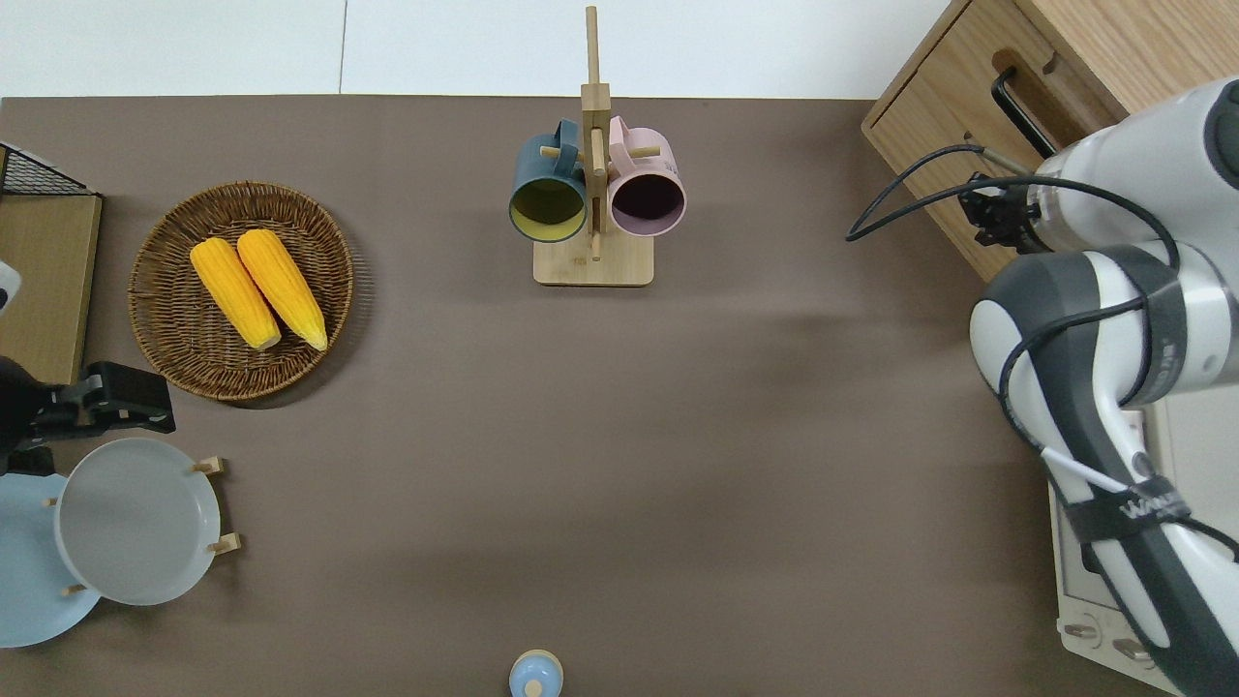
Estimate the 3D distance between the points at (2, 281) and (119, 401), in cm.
10.5
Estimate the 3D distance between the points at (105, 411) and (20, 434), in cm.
6.2
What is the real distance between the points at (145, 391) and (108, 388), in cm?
4.7
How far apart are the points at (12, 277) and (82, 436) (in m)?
0.14
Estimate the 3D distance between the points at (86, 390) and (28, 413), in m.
0.03
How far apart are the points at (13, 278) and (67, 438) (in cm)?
13.2
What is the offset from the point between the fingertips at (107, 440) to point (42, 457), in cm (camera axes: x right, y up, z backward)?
-4.0, -1.1, 1.2
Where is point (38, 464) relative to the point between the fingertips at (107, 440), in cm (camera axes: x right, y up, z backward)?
-3.8, -1.5, 1.7
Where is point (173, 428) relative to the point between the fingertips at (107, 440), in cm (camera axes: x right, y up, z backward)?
4.8, 0.9, -0.3
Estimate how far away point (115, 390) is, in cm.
42.7
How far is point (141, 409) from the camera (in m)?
0.45
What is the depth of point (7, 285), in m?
0.35
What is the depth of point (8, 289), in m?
0.36
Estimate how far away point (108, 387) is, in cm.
42.3
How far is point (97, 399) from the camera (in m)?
0.42
